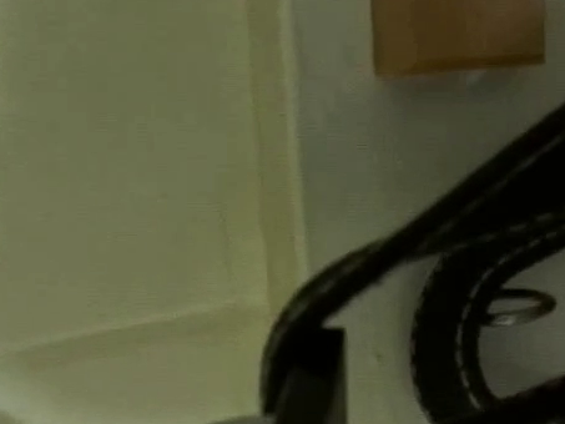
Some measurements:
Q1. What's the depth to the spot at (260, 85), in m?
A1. Estimated at 0.235m.

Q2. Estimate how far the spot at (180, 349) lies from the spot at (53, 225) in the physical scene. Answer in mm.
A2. The distance is about 46mm.

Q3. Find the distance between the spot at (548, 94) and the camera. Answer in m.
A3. That's 0.251m.

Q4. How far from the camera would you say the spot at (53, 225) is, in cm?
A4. I'd say 22.7cm.

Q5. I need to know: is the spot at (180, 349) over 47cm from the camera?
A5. no

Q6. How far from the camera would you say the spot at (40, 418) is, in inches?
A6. Roughly 9.2in.

